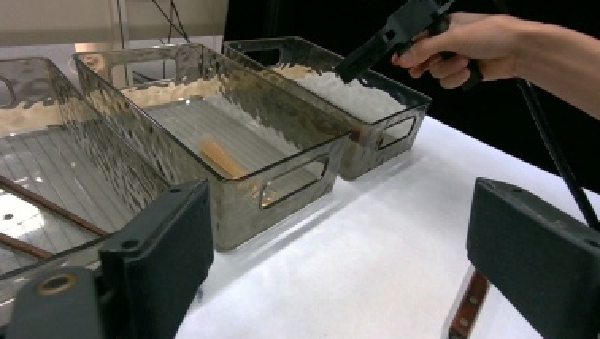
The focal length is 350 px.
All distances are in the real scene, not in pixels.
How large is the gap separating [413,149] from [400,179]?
0.090m

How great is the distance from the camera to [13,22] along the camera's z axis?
1164 millimetres

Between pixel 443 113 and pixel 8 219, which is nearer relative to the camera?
pixel 8 219

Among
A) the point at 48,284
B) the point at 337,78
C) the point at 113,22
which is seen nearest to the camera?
the point at 48,284

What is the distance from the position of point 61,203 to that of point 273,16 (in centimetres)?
113.6

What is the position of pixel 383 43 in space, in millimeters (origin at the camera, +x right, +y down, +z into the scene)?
(85, -128, 348)

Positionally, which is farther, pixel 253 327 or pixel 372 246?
pixel 372 246

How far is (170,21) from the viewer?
1.536 m

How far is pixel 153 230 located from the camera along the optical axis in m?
0.072

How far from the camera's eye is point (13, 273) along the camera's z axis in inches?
6.22

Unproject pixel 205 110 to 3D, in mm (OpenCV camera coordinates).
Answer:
(-127, -80, 470)

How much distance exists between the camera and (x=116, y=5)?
4.451 ft

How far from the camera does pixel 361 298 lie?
268 millimetres

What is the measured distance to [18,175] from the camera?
0.311 meters

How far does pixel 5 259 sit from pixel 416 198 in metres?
0.368

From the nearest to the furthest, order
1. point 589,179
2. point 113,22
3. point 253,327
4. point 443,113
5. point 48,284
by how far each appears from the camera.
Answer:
point 48,284
point 253,327
point 589,179
point 443,113
point 113,22

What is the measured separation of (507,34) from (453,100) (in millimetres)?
828

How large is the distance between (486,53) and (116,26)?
4.845 feet

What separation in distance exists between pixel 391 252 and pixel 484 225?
9.37 inches

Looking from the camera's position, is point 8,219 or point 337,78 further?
point 337,78

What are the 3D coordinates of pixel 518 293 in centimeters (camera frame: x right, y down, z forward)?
(5.1, 2.9, 7.7)

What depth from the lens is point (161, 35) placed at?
1556mm

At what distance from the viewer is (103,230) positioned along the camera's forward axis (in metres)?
0.271
